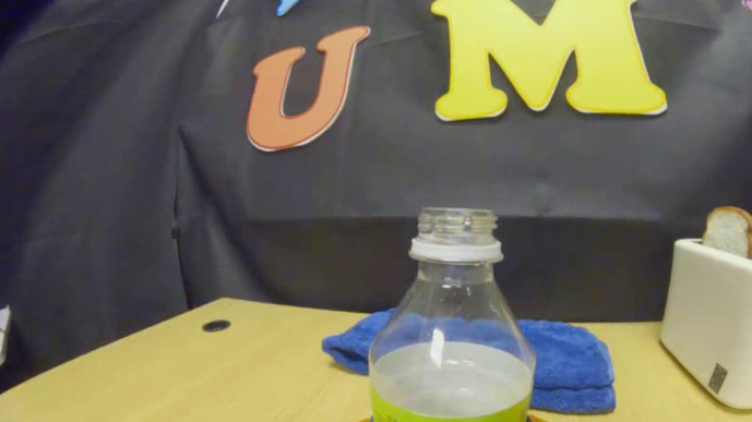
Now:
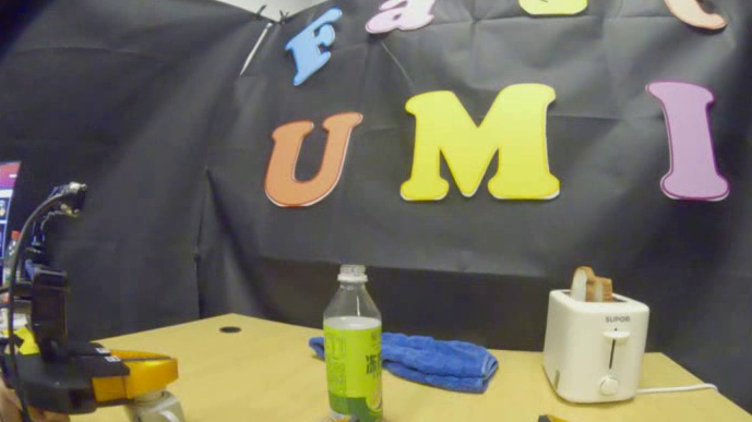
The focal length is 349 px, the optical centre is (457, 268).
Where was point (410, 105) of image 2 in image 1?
[438, 6]
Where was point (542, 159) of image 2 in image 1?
[638, 64]
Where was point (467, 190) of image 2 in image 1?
[536, 102]
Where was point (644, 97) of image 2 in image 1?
[739, 12]
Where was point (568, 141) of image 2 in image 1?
[662, 48]
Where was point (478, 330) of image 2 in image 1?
[565, 300]
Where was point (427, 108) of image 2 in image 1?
[463, 7]
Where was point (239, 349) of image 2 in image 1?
[231, 356]
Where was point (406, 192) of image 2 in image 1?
[444, 110]
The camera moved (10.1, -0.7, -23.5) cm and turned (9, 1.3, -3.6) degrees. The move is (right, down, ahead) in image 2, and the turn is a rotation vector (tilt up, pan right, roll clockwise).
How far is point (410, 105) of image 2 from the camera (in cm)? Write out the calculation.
In image 1: (438, 6)
Lens distortion: too large to triangulate
Depth by eye ≈ 78.5 cm
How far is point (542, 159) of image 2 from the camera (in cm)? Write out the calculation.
In image 1: (638, 64)
Lens distortion: too large to triangulate
Depth by eye ≈ 66.6 cm
